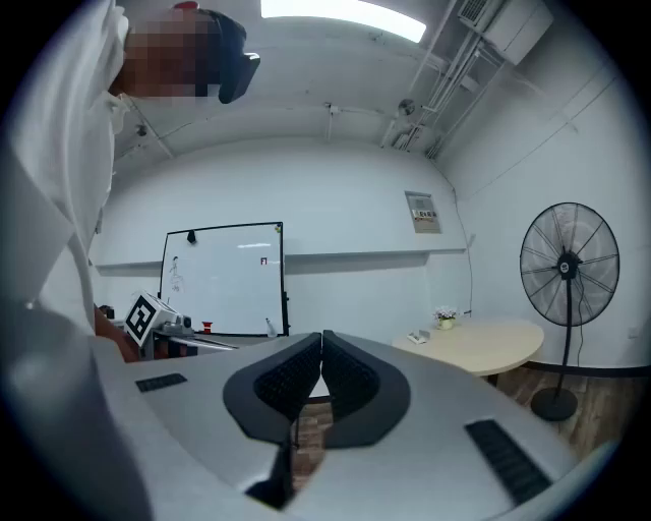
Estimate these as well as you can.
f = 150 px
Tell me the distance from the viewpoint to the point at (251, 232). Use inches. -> 47.8 in
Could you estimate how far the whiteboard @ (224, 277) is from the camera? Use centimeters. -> 110.4 cm
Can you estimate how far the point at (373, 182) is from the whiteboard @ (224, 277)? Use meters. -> 1.817 m
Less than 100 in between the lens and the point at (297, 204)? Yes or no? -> yes
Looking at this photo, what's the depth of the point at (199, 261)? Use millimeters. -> 1109 mm
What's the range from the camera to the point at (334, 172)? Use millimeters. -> 1638 mm
